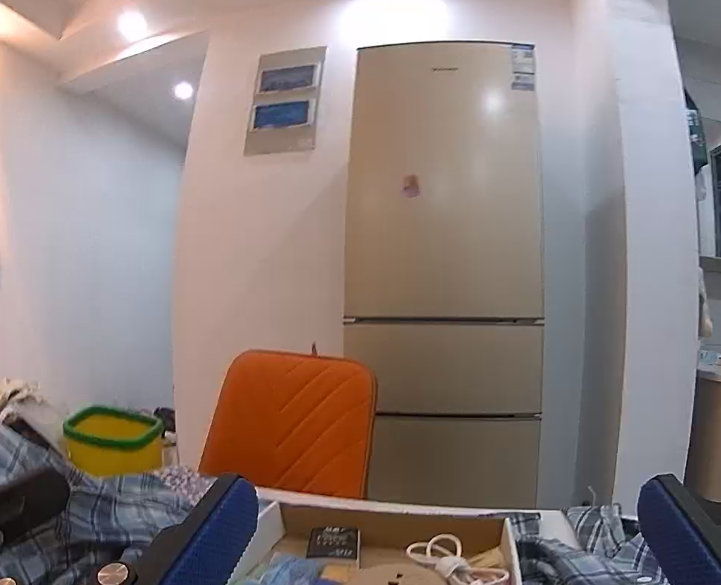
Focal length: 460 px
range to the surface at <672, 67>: 111.2 cm.
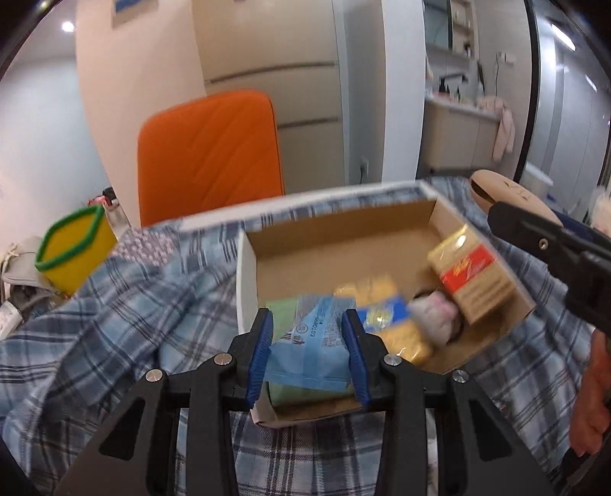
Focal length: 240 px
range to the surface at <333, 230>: 25.8 cm.
